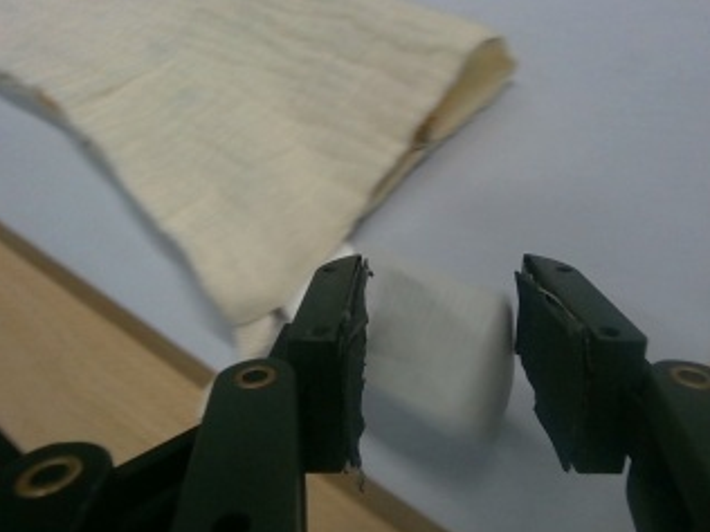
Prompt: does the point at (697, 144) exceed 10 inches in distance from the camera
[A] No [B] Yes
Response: [A] No

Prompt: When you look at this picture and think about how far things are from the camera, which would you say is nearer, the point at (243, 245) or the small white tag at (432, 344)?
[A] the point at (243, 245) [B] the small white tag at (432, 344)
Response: [B] the small white tag at (432, 344)

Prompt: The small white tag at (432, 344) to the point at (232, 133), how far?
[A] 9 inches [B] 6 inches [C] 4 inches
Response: [B] 6 inches

